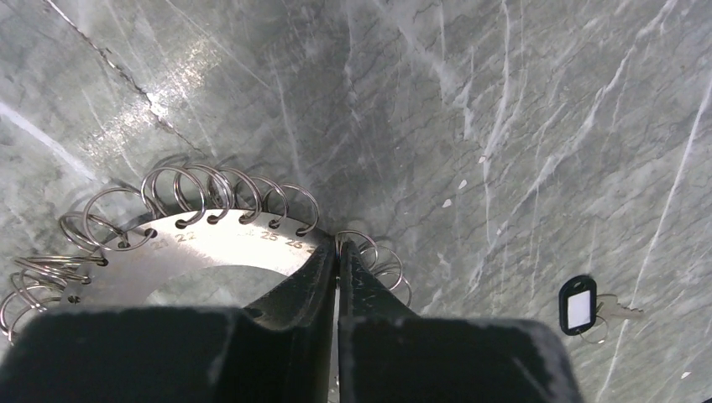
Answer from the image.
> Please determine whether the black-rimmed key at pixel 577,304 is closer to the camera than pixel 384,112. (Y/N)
N
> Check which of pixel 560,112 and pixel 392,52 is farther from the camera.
pixel 560,112
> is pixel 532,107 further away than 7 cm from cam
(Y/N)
Y
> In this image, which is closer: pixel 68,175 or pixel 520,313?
pixel 68,175
